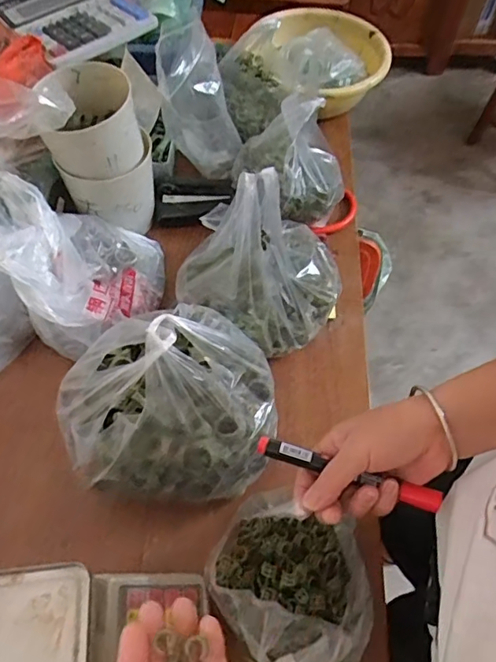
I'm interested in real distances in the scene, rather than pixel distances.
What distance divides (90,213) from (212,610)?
47.4 centimetres

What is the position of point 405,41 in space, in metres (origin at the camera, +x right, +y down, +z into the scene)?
(0.592, -1.086, 1.981)

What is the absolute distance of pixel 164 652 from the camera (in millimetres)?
317

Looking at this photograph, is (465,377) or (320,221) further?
(320,221)

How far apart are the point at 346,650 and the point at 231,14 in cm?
140.5

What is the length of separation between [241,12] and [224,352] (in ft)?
3.848

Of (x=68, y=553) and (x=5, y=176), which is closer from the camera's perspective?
(x=68, y=553)

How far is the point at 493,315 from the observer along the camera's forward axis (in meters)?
1.474

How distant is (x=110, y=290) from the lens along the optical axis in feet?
2.025

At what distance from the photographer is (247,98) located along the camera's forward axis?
731mm

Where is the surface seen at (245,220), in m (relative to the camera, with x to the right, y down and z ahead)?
(-0.003, -0.107, 0.513)

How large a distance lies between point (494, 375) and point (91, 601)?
33.8 centimetres

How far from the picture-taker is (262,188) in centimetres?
50.3

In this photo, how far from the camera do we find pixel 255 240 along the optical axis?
0.531m

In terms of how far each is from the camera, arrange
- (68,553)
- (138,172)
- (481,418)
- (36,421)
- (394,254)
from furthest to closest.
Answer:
(394,254) → (138,172) → (36,421) → (68,553) → (481,418)

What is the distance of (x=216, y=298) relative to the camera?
566 millimetres

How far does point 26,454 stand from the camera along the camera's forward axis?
54.5 cm

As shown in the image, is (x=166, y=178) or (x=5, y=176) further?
(x=166, y=178)

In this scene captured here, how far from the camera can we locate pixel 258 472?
517mm

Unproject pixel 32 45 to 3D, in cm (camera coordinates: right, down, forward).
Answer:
(-26.3, -34.8, 64.4)

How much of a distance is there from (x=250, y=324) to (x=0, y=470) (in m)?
0.296

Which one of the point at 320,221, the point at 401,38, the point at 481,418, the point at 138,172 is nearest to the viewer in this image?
the point at 481,418

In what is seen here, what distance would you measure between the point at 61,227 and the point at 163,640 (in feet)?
1.479
